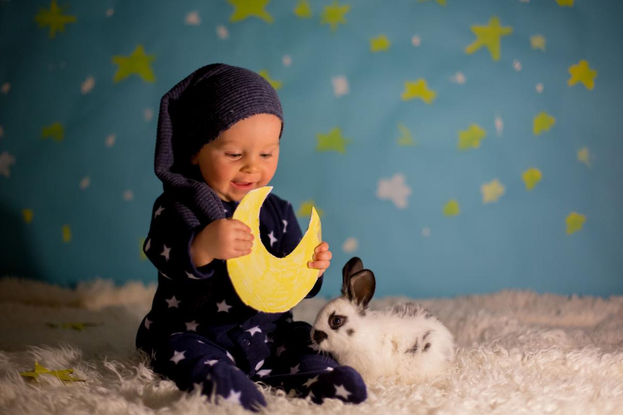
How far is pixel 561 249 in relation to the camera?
2018 mm

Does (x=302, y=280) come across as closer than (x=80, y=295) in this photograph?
Yes

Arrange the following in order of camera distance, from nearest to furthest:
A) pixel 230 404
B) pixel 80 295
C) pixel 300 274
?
pixel 230 404 → pixel 300 274 → pixel 80 295

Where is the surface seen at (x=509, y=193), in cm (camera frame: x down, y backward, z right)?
(-5, -198, 70)

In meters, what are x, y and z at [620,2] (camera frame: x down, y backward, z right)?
(-0.71, -1.94, 1.07)

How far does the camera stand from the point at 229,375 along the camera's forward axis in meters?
0.83

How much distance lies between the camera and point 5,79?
1857mm

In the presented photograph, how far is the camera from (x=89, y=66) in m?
1.85

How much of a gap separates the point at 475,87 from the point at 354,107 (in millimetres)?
430

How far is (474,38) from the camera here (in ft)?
6.32

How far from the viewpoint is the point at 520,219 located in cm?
200

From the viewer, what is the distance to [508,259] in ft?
6.60

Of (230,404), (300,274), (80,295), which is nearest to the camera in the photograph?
(230,404)

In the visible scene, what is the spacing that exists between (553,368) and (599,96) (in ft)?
4.09

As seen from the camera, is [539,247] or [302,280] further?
[539,247]

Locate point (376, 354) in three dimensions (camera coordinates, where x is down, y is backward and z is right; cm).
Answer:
(26, -99, 11)

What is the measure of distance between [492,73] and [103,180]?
4.53 ft

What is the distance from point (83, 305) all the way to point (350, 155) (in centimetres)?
99

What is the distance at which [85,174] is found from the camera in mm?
1889

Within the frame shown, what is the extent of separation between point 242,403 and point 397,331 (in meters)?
0.32

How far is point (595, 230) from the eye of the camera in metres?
2.01

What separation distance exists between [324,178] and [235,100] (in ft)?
3.08

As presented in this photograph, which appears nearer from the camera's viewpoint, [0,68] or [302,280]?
[302,280]
